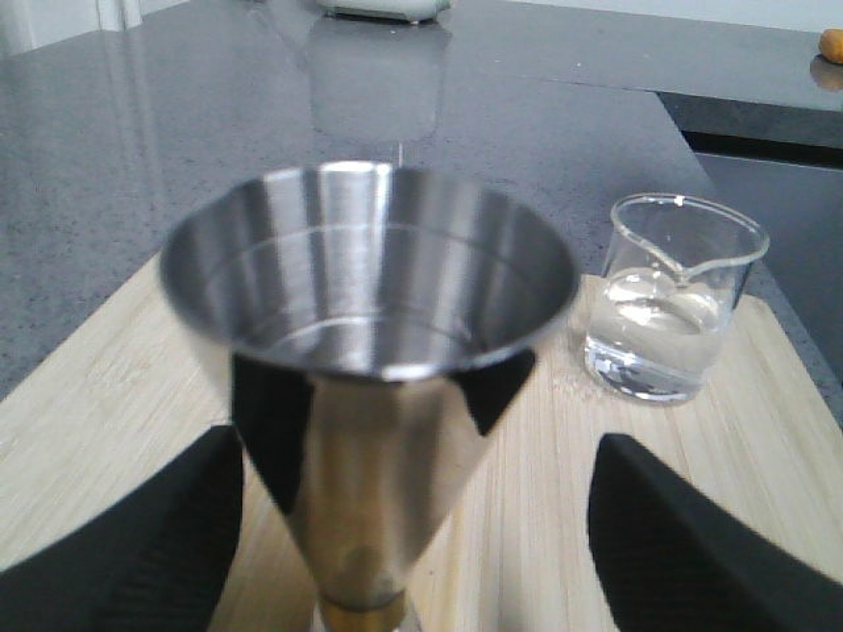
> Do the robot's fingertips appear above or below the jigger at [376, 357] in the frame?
below
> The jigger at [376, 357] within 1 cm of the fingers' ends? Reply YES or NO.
NO
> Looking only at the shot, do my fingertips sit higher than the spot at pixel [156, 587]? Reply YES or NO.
YES
